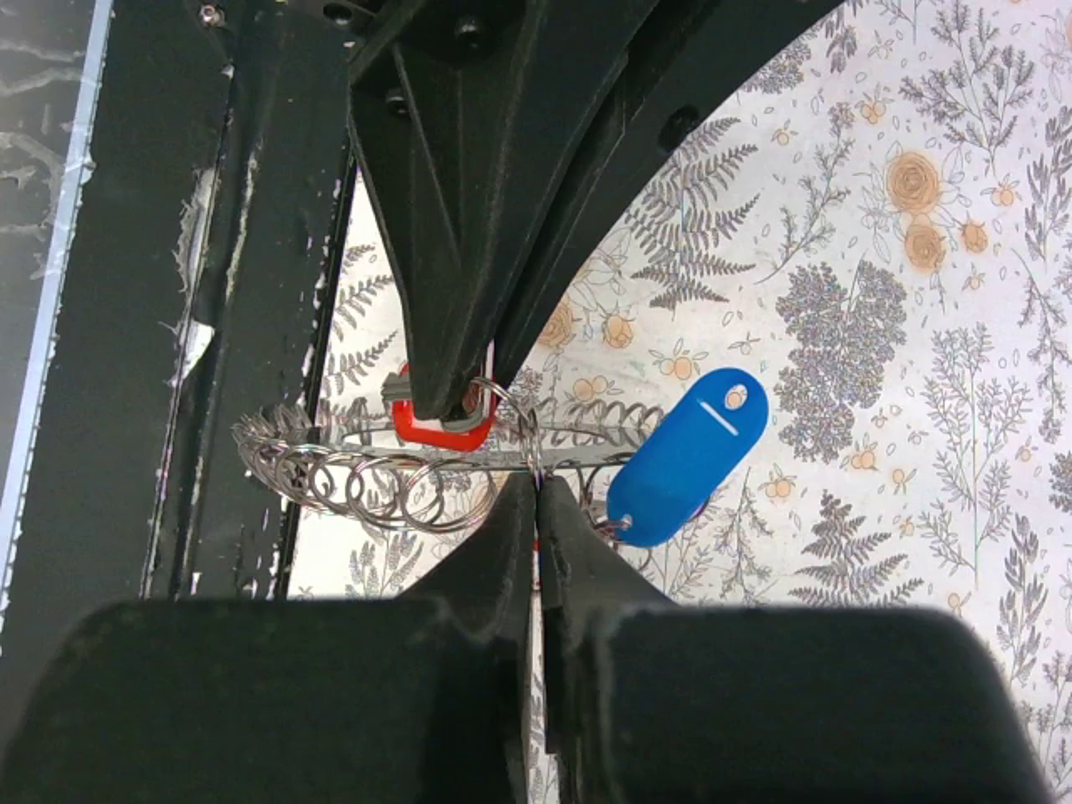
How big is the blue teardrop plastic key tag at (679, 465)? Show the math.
True span: about 4.7 cm
Edge pixels: (618, 537), (755, 378)
Span in the image = sqrt((755 - 618)^2 + (537 - 378)^2) = 210 px
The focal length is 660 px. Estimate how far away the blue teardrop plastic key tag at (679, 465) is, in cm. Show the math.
Distance = focal length * true span / span in the image = 660 * 4.7 / 210 = 14.8 cm
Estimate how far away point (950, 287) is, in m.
0.42
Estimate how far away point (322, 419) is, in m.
0.34
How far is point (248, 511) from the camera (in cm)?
33.1
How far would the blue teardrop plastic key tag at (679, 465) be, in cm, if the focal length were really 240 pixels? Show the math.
Distance = focal length * true span / span in the image = 240 * 4.7 / 210 = 5.4 cm
